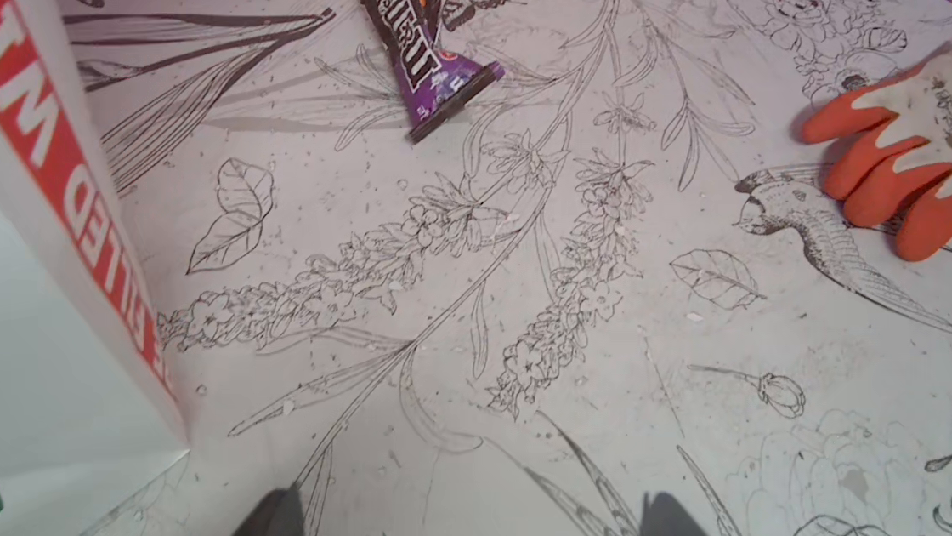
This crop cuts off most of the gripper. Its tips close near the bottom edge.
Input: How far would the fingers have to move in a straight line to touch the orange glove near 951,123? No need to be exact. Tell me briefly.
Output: About 42 cm from the orange glove near 951,123.
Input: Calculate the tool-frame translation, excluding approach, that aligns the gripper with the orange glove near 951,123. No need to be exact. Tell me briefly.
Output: Move 31 cm to the right and 4 cm down.
